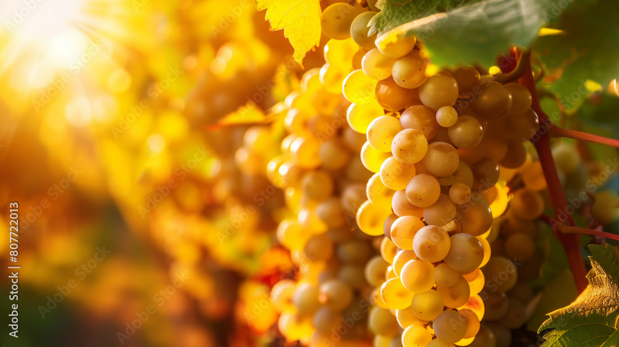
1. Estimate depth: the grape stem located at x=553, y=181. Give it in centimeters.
27.2 cm.
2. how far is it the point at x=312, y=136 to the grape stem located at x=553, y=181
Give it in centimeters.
12.1 cm.
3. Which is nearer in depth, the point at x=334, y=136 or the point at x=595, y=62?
The point at x=595, y=62.
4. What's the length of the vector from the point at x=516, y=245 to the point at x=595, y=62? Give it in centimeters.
8.9 cm.
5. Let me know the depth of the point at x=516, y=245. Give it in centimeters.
29.2 cm.
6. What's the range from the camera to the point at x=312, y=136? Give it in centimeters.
32.5 cm.
